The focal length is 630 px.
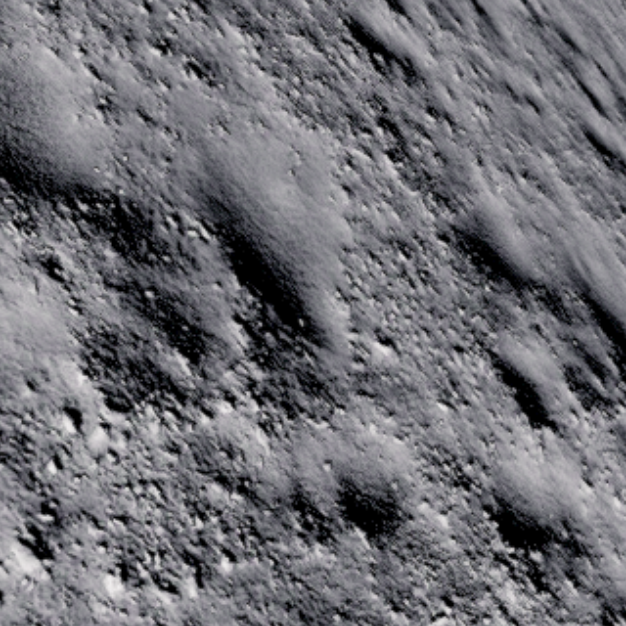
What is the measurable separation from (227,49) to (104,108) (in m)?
1.32

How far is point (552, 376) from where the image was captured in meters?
5.37

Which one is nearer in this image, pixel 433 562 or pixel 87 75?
pixel 87 75

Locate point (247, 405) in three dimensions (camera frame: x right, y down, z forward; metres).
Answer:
(-0.36, 0.47, 3.24)

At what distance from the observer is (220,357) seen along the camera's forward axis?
323 centimetres

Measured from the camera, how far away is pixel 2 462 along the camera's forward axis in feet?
7.59

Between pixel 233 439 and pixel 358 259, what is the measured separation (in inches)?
67.6

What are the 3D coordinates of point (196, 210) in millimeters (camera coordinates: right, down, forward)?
(-682, -598, 3506)

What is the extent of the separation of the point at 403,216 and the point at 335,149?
0.74 metres

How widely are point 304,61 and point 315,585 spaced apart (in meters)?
3.70

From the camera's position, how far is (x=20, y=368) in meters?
2.49

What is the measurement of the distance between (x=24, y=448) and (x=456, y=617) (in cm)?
253

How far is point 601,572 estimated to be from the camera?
474 cm

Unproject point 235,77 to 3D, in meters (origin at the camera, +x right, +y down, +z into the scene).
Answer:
(-0.55, -1.64, 4.21)

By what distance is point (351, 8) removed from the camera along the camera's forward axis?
18.7ft

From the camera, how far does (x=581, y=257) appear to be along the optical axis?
6.68 meters

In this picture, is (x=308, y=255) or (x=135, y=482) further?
(x=308, y=255)

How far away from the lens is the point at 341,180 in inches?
179

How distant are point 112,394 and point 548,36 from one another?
863 centimetres

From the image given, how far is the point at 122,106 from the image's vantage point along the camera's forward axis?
134 inches

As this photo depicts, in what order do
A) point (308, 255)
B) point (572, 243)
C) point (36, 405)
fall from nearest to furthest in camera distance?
point (36, 405), point (308, 255), point (572, 243)

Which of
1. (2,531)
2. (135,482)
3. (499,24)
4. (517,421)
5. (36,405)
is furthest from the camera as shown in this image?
(499,24)

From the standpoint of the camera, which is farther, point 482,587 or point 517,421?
point 517,421
